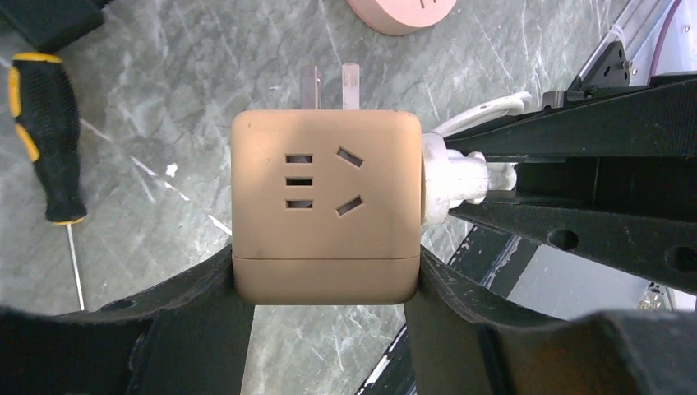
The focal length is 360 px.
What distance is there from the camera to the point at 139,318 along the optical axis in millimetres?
64

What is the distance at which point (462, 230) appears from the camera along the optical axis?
36.9 centimetres

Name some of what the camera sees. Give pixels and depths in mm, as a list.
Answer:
- plug [456,182]: 116 mm
- tan cube socket [325,217]: 100 mm

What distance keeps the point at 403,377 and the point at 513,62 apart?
0.342 m

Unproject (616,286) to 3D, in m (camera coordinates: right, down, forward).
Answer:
(0.456, 0.148, 0.597)

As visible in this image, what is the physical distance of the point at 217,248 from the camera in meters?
0.244

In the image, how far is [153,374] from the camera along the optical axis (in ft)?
0.217

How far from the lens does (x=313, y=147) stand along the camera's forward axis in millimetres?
100

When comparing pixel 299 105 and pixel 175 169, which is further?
pixel 299 105

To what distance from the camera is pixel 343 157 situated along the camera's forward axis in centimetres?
10.1

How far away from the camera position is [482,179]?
12.3 centimetres

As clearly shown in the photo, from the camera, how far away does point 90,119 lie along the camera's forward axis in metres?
0.195

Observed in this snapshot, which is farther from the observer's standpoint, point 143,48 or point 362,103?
point 362,103

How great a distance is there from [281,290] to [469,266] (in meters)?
0.326

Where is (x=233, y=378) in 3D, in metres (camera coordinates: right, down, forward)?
(-0.036, 0.057, 0.112)

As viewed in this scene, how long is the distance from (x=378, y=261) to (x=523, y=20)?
0.367m

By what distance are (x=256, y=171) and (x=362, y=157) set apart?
0.030 meters

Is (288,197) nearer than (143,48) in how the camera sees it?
Yes
